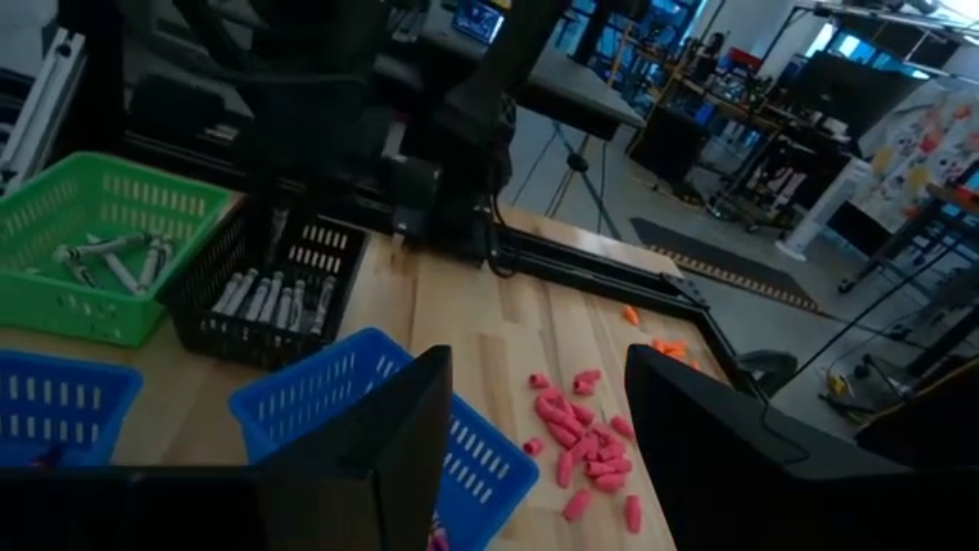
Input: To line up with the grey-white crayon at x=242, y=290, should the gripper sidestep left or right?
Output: left
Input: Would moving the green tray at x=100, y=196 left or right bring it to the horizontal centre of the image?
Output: right
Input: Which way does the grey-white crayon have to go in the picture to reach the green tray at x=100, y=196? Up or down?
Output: up
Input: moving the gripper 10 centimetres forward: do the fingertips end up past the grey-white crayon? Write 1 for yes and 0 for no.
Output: 0
